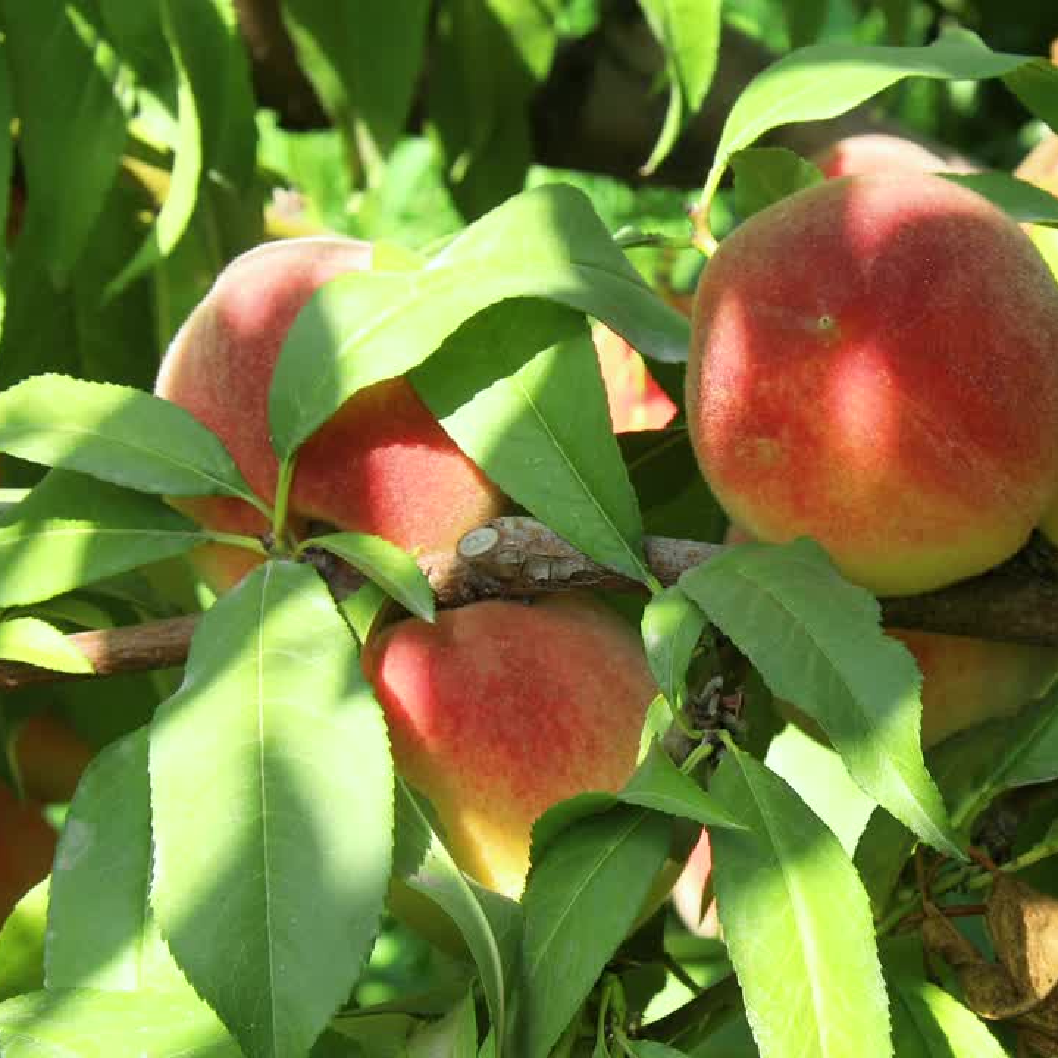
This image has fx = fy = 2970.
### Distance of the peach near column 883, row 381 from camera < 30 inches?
Yes

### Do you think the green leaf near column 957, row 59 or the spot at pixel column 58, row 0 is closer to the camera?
The closer one is the green leaf near column 957, row 59.

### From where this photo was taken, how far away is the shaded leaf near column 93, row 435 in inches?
21.2 inches or so.

